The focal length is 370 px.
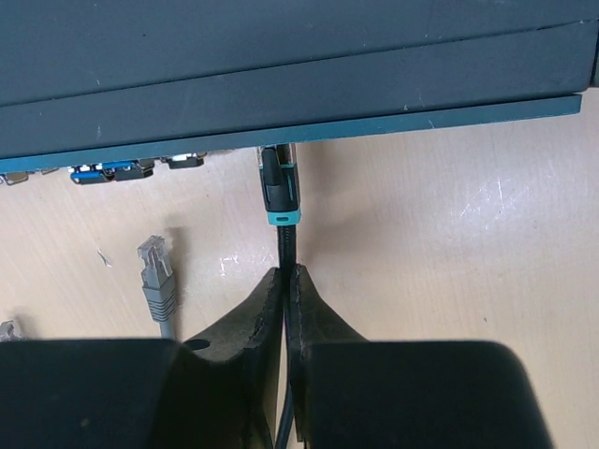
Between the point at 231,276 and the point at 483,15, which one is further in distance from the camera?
the point at 231,276

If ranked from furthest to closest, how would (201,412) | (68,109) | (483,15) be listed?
(68,109) > (483,15) > (201,412)

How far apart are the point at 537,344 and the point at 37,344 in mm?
193

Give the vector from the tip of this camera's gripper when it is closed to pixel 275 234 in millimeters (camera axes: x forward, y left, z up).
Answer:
(18, 6, 16)

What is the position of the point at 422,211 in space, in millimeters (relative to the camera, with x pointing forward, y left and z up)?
(154, -51, 6)

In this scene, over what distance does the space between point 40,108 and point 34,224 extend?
0.094m

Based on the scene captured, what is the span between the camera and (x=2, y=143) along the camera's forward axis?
120mm

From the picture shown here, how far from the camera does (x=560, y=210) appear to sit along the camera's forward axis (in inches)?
5.76

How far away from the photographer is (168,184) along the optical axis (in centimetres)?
16.6

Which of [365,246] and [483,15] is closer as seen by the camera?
[483,15]

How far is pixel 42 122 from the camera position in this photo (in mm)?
116

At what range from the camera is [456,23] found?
9.0 cm

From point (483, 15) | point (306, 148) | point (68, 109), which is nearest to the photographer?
point (483, 15)

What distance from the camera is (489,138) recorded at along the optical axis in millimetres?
141

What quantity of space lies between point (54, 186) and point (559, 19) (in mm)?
201

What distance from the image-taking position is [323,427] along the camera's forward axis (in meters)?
0.030

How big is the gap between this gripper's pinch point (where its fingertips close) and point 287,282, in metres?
0.023

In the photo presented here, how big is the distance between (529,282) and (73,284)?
22.2 centimetres

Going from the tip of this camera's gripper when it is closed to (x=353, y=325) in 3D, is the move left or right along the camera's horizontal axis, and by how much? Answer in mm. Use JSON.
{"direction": "right", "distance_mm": 30}

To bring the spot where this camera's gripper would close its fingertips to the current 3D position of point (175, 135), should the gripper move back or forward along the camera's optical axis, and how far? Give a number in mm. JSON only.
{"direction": "back", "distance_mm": 38}

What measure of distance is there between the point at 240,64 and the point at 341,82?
0.028 meters

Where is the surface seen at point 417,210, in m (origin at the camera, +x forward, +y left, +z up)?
(0.154, -0.049, 0.007)

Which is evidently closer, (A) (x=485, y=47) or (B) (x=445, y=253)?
(A) (x=485, y=47)

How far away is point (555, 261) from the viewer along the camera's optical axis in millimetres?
153

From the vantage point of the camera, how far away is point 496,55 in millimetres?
91

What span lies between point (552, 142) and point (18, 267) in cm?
25.8

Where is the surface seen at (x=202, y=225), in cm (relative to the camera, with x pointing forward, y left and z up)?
(17.1, 4.6, 0.1)
